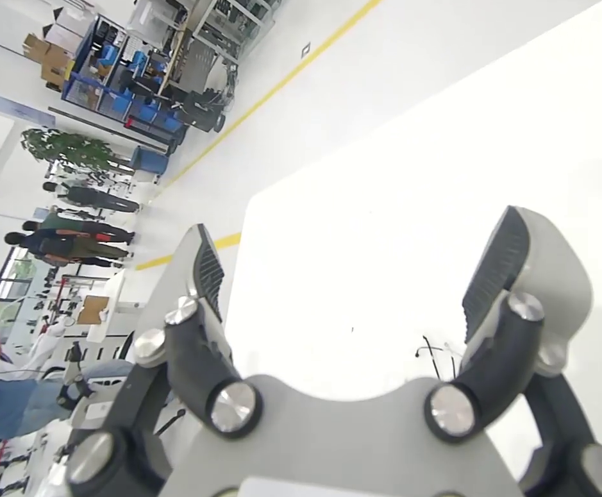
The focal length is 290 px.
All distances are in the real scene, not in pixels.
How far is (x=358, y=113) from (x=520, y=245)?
181.4 centimetres

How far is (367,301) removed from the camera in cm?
48.0

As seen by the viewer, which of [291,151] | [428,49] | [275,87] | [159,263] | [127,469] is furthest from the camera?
[159,263]

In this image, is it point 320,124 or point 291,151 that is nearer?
point 320,124

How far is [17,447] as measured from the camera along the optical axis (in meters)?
4.819

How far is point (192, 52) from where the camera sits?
3781 millimetres

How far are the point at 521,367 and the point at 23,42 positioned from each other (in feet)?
21.688

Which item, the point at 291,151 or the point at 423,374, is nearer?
the point at 423,374

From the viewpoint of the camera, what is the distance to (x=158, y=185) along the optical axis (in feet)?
19.359

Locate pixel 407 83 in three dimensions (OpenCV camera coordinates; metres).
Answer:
(0.581, -0.903, 1.369)

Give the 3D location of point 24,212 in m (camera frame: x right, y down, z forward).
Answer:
(-5.060, -0.770, 6.196)

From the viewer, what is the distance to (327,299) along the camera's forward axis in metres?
0.560

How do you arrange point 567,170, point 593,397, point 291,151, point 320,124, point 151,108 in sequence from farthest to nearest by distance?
point 151,108 > point 291,151 > point 320,124 > point 567,170 > point 593,397

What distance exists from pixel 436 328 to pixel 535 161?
0.809ft

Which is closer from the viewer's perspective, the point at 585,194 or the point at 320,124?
the point at 585,194

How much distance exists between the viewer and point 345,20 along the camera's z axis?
197.9 cm

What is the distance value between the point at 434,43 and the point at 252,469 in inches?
70.20

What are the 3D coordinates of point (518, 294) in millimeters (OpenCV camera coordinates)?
(59, 13, 71)

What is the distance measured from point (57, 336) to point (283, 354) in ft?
9.349

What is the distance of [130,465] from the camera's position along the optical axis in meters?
0.077

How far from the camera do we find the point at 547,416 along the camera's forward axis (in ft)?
0.232

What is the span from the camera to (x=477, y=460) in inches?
2.13

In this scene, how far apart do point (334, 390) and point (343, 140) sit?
1533 millimetres
